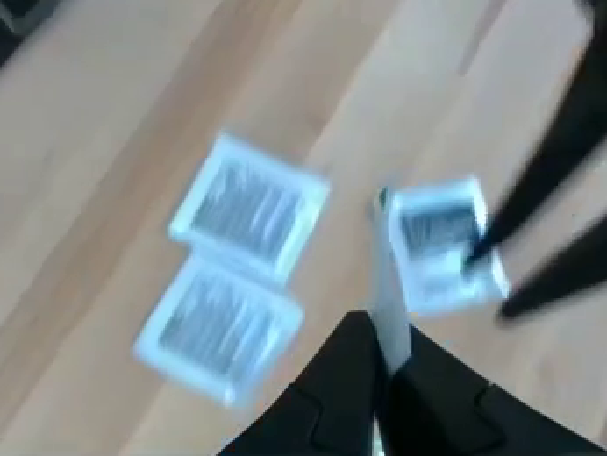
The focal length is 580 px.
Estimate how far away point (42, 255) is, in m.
0.243
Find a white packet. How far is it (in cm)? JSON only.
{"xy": [246, 220], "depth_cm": 25.5}
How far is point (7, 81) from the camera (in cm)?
25.9
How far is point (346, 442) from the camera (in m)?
0.061
